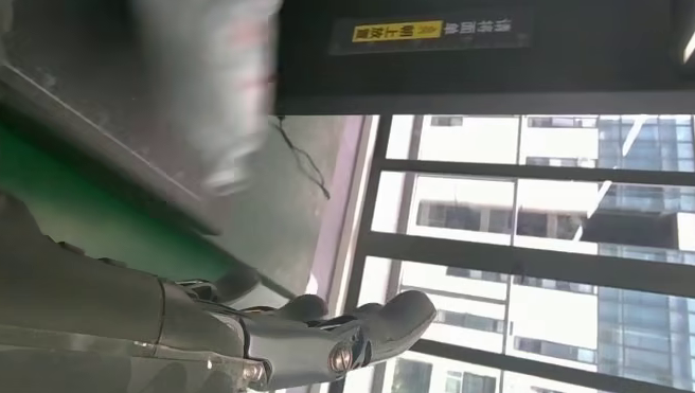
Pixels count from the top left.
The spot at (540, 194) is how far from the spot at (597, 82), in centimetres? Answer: 319.5cm or so.
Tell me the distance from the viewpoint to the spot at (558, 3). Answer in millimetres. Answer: 441mm, roughly.
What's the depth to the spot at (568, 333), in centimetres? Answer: Looks like 294.9cm.
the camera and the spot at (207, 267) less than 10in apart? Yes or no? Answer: No
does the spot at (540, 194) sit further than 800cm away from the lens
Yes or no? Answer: No
